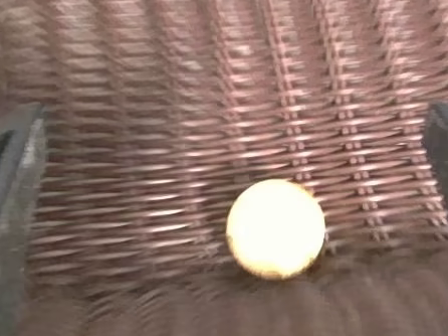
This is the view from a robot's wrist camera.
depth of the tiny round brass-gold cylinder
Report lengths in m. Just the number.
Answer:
0.250
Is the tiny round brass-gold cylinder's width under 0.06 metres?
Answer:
yep
